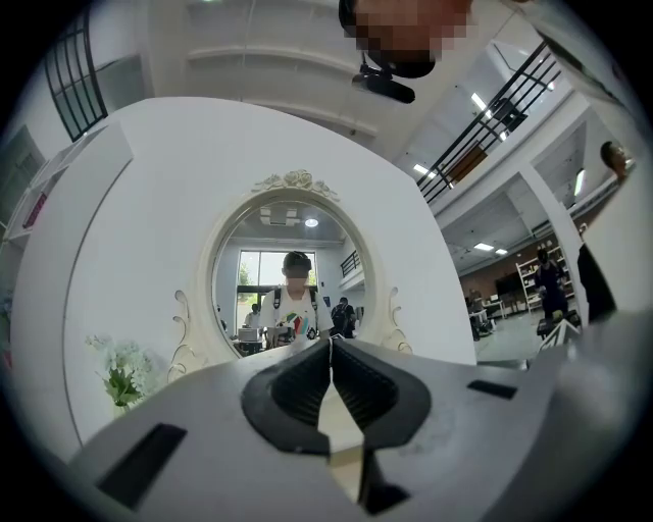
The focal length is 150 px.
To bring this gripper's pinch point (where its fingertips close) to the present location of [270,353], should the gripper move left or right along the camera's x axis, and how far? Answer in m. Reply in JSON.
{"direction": "left", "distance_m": 0.041}

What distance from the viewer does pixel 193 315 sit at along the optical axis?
273 millimetres

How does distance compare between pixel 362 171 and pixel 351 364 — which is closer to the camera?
pixel 351 364

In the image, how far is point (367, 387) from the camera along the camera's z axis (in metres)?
0.065

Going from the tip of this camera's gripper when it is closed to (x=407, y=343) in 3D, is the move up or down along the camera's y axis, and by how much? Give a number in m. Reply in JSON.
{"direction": "down", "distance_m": 0.197}

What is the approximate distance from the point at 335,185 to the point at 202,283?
58.3cm

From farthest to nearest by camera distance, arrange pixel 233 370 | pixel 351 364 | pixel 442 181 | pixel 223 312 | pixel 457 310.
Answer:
pixel 442 181, pixel 457 310, pixel 223 312, pixel 351 364, pixel 233 370

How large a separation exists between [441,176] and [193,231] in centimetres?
400.3

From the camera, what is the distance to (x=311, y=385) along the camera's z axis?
77mm

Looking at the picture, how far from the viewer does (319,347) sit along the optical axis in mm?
92

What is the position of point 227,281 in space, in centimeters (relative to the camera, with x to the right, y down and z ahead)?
(-27.1, 5.1, 36.5)

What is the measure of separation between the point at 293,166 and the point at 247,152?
214mm

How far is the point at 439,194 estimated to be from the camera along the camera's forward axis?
108.89 inches

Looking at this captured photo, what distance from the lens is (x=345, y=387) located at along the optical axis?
85 mm

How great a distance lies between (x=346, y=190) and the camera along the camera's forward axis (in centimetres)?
61.5

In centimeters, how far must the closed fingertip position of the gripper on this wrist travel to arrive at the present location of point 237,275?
37.7

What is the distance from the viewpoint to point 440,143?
3.140 meters

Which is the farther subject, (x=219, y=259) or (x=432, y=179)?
(x=432, y=179)

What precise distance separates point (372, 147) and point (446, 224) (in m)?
3.567

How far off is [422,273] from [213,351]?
748mm

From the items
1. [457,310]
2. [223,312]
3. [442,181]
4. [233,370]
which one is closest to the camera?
[233,370]

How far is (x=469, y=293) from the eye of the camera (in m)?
4.589

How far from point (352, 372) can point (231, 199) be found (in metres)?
0.535

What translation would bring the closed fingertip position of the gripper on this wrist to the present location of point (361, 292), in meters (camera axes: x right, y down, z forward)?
(0.098, 0.040, 0.366)

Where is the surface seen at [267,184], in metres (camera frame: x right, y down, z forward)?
(-0.203, -0.265, 0.461)

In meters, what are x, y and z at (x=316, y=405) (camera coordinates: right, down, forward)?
(-0.008, 0.097, 0.081)

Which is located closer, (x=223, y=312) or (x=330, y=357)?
(x=330, y=357)
